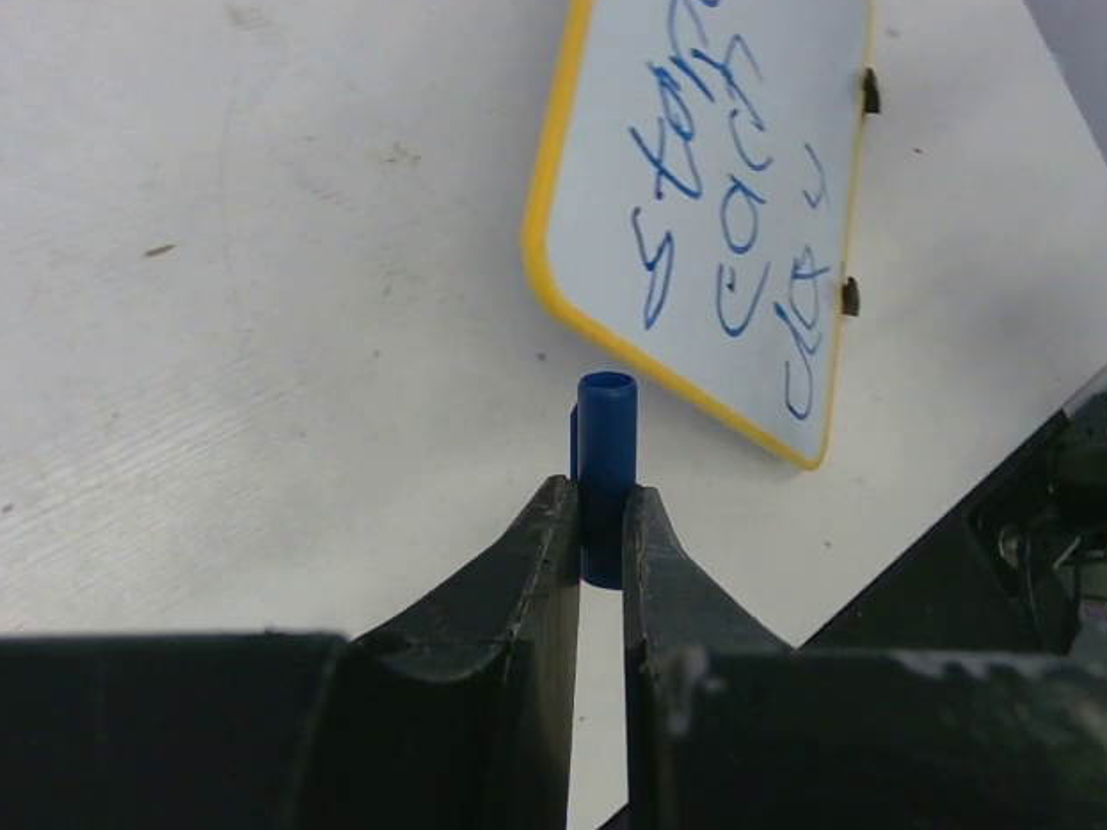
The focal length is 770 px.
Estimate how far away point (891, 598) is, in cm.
49.0
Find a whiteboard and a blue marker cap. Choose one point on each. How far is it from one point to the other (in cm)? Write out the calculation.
Whiteboard: at (779, 244), depth ~ 40.0 cm
Blue marker cap: at (605, 446), depth ~ 13.8 cm
Difference in the image plane ~ 12.4 cm
Depth difference = 40.0 - 13.8 = 26.2 cm
Distance = sqrt(difference in the image plane**2 + depth difference**2) = sqrt(12.4**2 + 26.2**2) = 29.0 cm
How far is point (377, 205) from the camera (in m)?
0.392
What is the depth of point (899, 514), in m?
0.506
